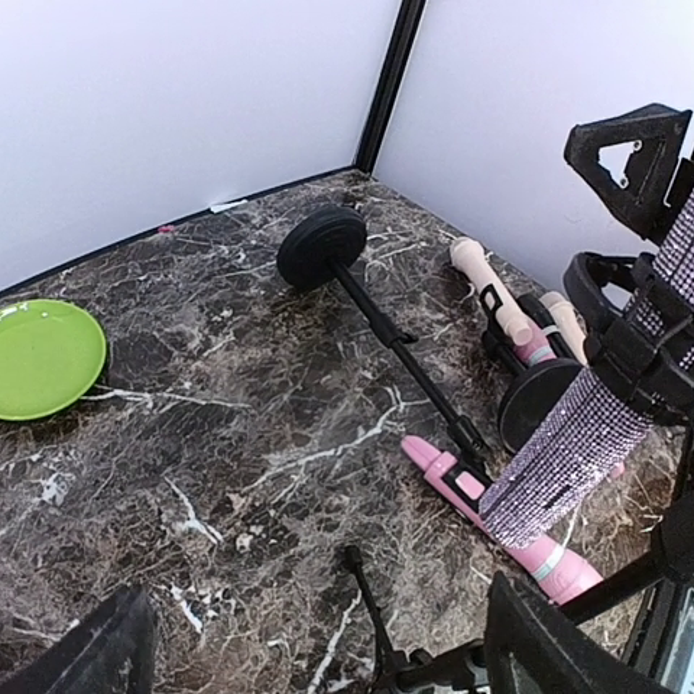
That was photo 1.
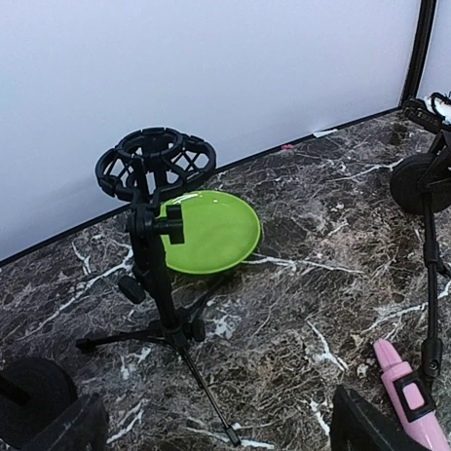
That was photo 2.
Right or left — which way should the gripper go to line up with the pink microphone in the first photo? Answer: right
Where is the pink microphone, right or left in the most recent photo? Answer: right
